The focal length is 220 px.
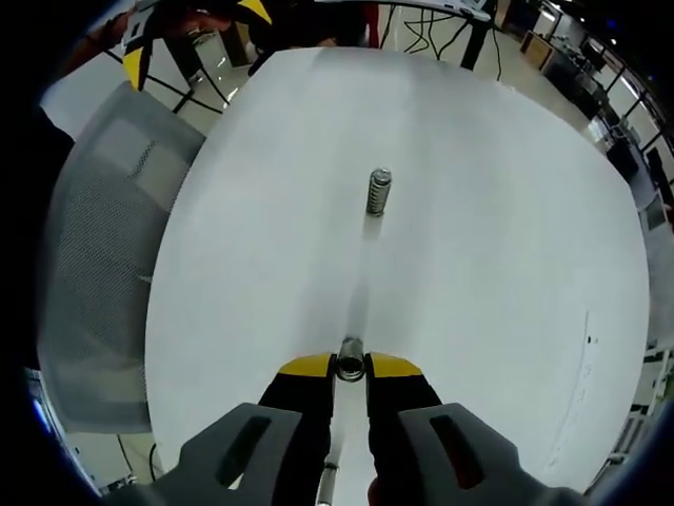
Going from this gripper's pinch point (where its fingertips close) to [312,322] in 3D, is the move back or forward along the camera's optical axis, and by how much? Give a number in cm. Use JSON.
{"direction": "forward", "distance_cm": 5.1}

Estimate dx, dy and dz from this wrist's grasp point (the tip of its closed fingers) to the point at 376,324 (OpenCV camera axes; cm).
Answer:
(2.1, -0.8, 5.0)

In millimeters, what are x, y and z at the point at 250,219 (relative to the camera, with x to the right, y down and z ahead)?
(-93, -37, 200)

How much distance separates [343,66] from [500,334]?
16.82 inches

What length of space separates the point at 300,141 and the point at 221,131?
5.09 inches

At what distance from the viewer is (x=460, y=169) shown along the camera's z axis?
0.691 ft

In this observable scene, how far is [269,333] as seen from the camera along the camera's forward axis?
17.4cm

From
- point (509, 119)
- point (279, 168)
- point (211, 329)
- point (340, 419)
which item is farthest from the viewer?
point (509, 119)

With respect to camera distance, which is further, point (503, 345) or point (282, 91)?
point (282, 91)

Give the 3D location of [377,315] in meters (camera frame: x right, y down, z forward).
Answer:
(0.026, 0.047, 0.177)

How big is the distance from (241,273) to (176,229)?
0.368 feet

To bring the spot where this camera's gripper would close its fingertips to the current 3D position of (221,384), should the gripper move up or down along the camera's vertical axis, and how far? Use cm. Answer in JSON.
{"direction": "down", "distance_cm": 5.8}

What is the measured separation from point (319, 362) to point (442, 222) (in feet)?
0.540

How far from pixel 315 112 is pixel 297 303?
22.7cm

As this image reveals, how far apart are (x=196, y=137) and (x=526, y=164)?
46.5 cm

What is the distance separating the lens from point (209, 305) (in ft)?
0.593

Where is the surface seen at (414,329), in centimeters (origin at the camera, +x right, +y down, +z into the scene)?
(5.7, 6.0, 17.3)

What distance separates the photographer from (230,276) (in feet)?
0.614

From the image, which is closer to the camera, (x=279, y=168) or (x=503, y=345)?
(x=503, y=345)

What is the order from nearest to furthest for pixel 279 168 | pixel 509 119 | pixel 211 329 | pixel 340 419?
pixel 340 419, pixel 211 329, pixel 279 168, pixel 509 119

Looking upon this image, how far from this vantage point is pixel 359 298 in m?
0.180

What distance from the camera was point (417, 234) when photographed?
0.633ft

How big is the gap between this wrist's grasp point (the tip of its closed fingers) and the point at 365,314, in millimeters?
55

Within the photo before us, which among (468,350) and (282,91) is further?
(282,91)

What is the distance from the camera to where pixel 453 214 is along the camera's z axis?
0.197 m

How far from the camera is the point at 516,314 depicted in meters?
0.171

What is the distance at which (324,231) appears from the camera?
0.640 ft
